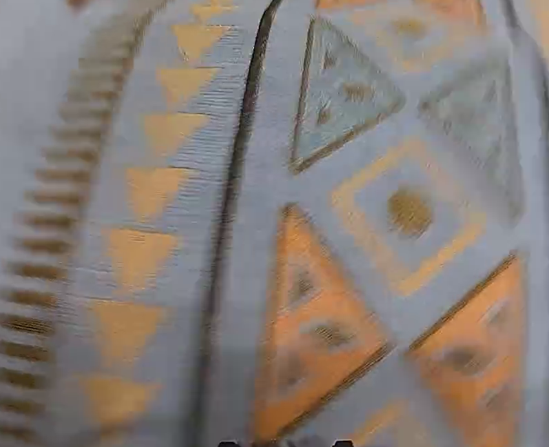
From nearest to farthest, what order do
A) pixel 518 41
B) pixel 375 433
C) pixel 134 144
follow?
pixel 375 433
pixel 134 144
pixel 518 41

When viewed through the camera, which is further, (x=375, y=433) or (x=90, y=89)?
(x=90, y=89)

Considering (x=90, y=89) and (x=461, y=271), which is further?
(x=90, y=89)

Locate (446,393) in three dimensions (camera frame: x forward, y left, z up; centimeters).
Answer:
(12.4, -5.8, -5.4)

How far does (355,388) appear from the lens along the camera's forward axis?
0.419 ft

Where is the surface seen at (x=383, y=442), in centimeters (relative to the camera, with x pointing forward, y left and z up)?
(12.0, -3.6, -6.9)

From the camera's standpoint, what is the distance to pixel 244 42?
0.190 m

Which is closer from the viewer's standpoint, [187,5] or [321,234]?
[321,234]

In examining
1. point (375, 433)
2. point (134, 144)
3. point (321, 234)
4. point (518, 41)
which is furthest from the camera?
point (518, 41)

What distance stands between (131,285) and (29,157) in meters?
0.090

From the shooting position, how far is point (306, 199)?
0.154 m

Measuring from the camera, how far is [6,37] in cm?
22.9

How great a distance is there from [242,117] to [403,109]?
6.5 centimetres

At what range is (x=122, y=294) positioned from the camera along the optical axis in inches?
5.74

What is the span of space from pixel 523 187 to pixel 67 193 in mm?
186

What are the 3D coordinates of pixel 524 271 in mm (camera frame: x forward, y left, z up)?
(139, -93, -12)

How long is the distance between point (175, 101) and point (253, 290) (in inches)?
3.62

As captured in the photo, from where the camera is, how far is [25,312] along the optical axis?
0.147 metres

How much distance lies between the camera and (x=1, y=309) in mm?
148

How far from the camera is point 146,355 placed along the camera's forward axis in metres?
0.137

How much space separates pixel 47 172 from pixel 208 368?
0.115m

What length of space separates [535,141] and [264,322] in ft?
0.459

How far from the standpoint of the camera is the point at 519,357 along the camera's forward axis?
0.127 meters
